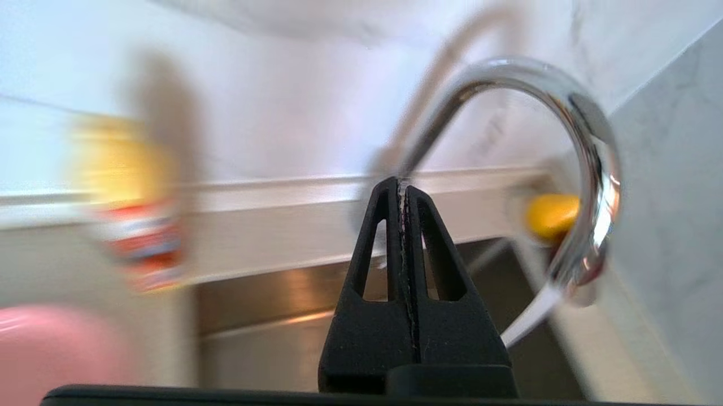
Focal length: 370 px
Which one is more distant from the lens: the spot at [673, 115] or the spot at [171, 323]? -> the spot at [673, 115]
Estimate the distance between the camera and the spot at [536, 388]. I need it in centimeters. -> 57.5 cm
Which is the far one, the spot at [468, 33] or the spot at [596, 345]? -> the spot at [596, 345]
